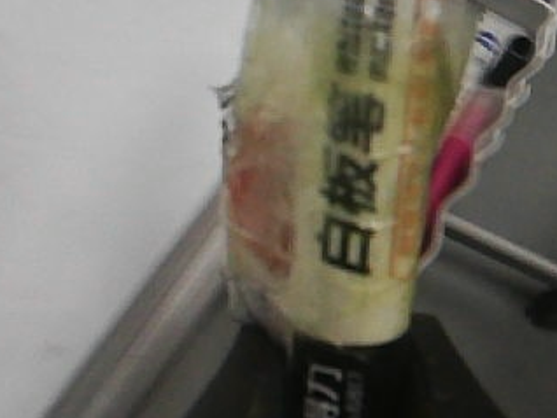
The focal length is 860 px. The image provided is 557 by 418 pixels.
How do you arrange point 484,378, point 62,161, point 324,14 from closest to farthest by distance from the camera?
point 324,14 < point 62,161 < point 484,378

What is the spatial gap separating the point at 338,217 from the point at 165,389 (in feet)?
0.424

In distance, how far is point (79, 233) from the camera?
0.202m

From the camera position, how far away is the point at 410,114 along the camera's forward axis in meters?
0.096

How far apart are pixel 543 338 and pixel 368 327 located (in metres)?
1.039

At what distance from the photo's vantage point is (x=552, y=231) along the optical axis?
1136 mm

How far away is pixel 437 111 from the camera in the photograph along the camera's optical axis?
3.87 inches

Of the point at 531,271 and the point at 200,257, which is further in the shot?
the point at 531,271

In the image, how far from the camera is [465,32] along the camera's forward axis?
0.100 meters

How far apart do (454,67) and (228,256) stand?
4.0 centimetres

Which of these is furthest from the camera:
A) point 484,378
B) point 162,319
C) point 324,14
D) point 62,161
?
point 484,378

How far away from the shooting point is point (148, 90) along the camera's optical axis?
20.9 centimetres

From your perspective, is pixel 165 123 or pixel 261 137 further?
pixel 165 123

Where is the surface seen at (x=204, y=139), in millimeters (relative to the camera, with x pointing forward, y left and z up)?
(223, 19, 18)

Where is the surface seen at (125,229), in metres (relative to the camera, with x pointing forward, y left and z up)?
(0.210, 0.036, -0.005)

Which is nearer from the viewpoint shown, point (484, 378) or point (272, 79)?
point (272, 79)

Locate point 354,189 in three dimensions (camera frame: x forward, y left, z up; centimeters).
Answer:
(9.9, -0.9, 0.2)

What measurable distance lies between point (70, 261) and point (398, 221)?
0.117 metres

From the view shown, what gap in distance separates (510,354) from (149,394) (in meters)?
0.924

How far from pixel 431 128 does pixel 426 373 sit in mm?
27

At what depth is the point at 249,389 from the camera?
0.305ft

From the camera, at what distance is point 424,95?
0.096m

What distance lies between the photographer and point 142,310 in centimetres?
21.6
